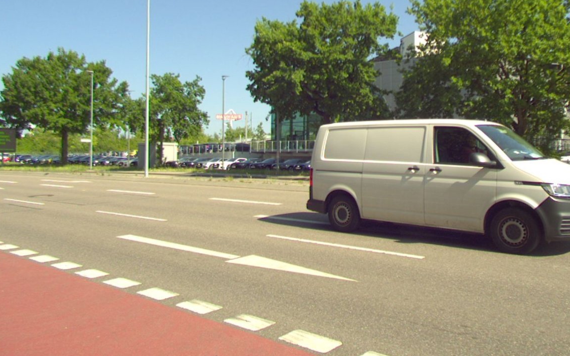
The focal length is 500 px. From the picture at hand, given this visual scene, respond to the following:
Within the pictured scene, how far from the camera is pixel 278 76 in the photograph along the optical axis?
1112 inches

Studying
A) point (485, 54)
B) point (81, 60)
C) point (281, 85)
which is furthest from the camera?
point (81, 60)

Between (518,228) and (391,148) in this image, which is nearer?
(518,228)

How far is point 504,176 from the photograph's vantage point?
6798 mm

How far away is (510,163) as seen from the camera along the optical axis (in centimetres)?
737

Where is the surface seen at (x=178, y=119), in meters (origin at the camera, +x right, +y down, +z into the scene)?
(-9.54, -5.18, 45.68)

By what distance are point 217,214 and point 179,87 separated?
3775cm

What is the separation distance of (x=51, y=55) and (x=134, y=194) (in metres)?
51.9

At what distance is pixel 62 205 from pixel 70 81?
50328 mm

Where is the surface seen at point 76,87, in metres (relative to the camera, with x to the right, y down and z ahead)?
(-23.19, -9.91, 57.40)

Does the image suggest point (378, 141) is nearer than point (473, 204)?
No

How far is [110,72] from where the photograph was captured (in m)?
63.8

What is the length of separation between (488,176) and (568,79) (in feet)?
59.1

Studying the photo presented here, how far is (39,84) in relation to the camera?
55667 millimetres

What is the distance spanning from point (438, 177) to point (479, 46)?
17378mm

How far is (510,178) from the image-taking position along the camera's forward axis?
6.75 metres

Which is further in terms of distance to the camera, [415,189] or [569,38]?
[569,38]

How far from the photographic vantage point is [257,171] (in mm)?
39616

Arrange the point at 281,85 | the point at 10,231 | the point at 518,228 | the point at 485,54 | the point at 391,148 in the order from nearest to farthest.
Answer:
the point at 518,228, the point at 391,148, the point at 10,231, the point at 485,54, the point at 281,85

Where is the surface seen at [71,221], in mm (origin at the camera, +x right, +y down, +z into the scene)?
(-4666, 915, 11471)

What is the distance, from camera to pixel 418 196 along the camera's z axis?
299 inches

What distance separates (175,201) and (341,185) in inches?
310

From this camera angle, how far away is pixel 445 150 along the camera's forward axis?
8.76m
